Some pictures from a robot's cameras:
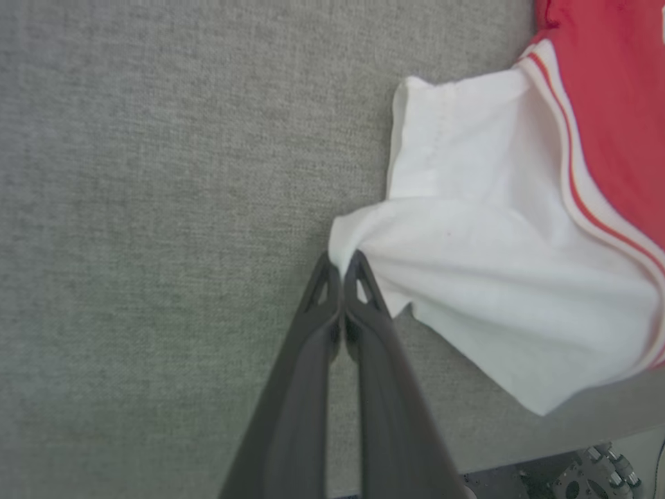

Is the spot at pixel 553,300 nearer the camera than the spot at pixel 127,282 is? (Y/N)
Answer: N
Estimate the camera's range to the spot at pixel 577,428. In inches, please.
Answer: The photo places the spot at pixel 577,428 at a depth of 6.8 in.
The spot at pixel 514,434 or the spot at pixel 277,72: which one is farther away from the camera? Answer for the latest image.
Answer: Of the spot at pixel 514,434 and the spot at pixel 277,72, the more distant from the viewpoint is the spot at pixel 514,434.
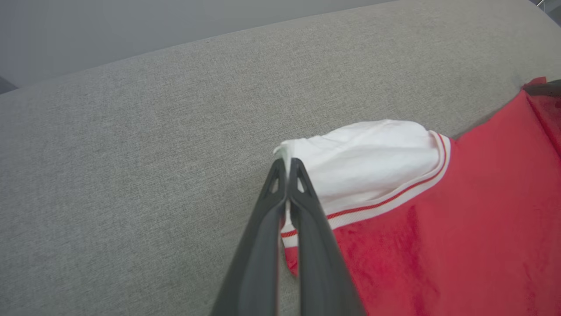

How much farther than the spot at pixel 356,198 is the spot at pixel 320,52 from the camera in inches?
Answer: Relative to the camera, the spot at pixel 320,52 is deeper than the spot at pixel 356,198 by 4.0 in.
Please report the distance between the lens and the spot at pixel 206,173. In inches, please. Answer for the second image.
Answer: The distance between the lens and the spot at pixel 206,173 is 7.0 in.
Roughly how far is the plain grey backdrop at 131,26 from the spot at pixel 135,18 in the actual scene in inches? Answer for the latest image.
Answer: The Euclidean distance from the plain grey backdrop at 131,26 to the spot at pixel 135,18 measures 0.7 in.
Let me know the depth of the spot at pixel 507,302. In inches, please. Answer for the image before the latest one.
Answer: The photo places the spot at pixel 507,302 at a depth of 4.5 in.
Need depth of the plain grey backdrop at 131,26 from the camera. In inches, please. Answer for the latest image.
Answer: Along the camera's viewing axis, the plain grey backdrop at 131,26 is 14.1 in out.
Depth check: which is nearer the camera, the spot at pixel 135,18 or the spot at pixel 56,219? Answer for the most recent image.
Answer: Looking at the spot at pixel 135,18 and the spot at pixel 56,219, the camera sits closer to the spot at pixel 56,219.
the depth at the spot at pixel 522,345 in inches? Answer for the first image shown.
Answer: The distance from the camera to the spot at pixel 522,345 is 4.8 in.
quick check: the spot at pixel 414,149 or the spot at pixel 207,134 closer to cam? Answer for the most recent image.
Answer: Between the spot at pixel 414,149 and the spot at pixel 207,134, the one more in the foreground is the spot at pixel 414,149.
